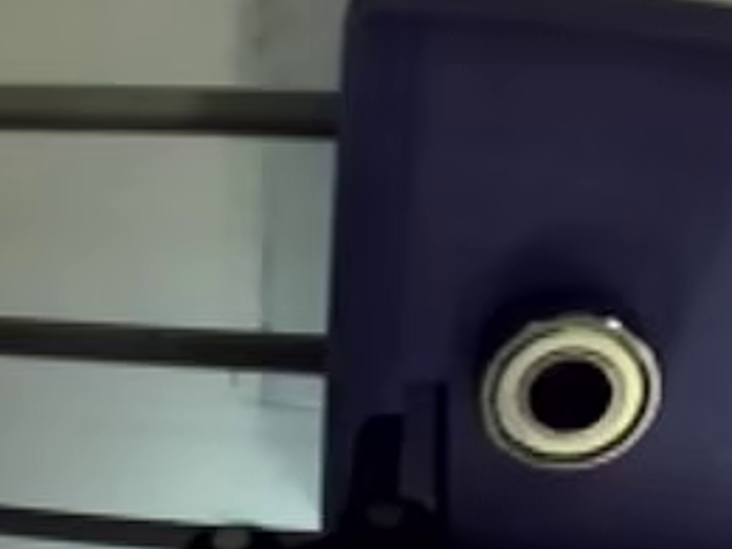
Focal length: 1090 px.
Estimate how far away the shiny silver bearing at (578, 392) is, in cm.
20.6
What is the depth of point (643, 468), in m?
0.222
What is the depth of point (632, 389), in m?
0.199
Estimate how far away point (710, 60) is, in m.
0.184
